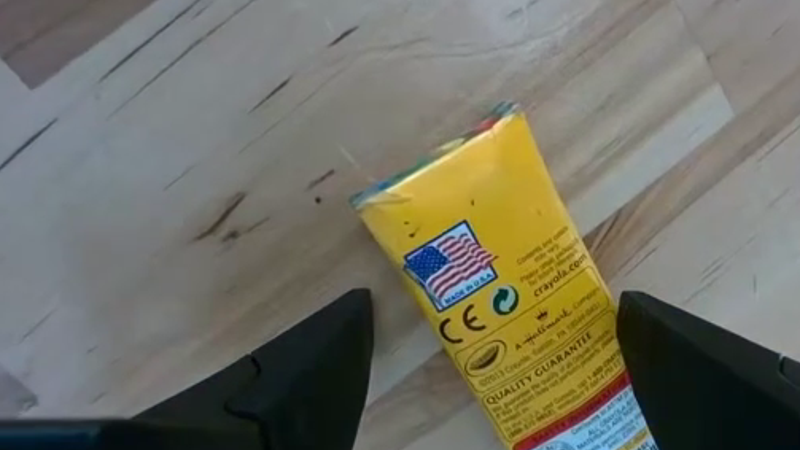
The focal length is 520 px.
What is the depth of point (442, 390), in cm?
10.9
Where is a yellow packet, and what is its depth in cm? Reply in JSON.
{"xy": [525, 333], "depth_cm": 9.5}
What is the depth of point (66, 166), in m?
0.09
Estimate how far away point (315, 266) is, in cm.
9.9
